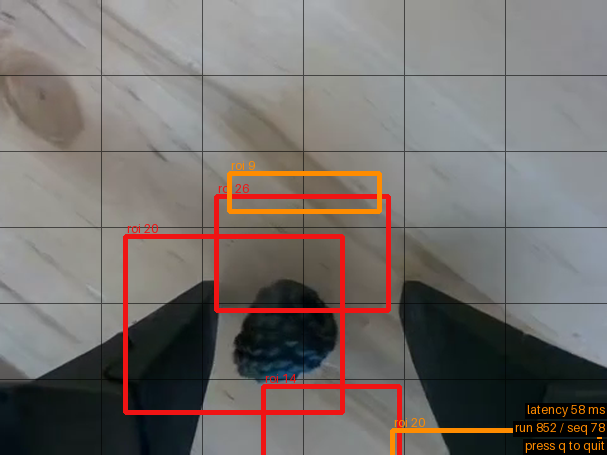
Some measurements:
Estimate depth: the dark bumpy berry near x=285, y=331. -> 9.3 centimetres
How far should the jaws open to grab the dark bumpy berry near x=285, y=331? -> 2.2 centimetres
